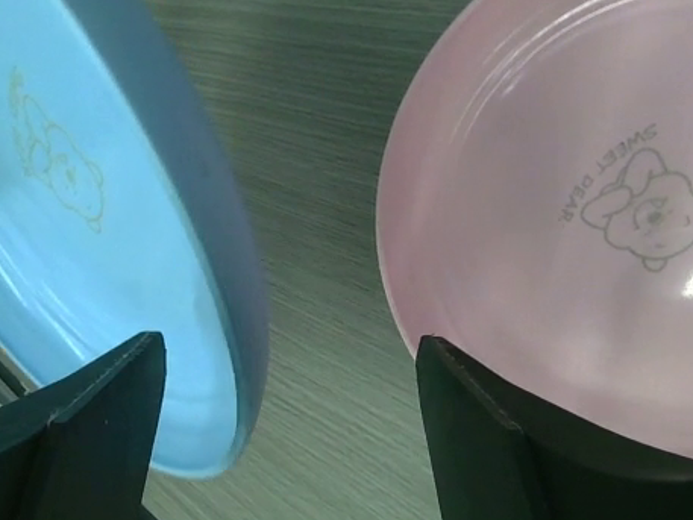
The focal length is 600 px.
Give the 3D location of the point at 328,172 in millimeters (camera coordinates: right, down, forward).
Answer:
(-10, -44, 302)

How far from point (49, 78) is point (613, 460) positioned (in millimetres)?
154

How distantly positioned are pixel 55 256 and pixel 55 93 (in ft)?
0.251

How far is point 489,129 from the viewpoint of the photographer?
25.5 cm

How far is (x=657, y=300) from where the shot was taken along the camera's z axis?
0.719ft

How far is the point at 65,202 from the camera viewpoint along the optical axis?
0.609 ft

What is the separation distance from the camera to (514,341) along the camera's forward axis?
24.8 centimetres

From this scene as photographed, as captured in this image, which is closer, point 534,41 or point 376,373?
point 534,41

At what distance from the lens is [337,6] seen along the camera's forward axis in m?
0.301

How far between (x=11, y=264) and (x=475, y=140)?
7.83 inches

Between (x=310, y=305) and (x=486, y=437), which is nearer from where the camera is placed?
(x=486, y=437)

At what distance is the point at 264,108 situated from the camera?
327mm

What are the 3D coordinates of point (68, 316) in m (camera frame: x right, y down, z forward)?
(-0.106, 0.021, 0.218)

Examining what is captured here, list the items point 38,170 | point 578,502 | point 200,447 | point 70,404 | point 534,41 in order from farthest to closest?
point 534,41
point 38,170
point 200,447
point 70,404
point 578,502

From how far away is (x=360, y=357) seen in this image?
0.952 feet

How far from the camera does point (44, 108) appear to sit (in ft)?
0.533

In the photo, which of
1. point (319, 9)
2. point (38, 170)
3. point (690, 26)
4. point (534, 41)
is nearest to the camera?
point (38, 170)

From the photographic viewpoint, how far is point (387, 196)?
261mm

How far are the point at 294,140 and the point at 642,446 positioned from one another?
0.846ft

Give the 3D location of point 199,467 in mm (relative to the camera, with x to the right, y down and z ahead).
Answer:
(-41, 58, 161)

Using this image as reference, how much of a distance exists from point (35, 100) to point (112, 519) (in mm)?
121

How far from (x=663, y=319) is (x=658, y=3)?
4.42 inches

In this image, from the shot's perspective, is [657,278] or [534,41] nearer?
[657,278]
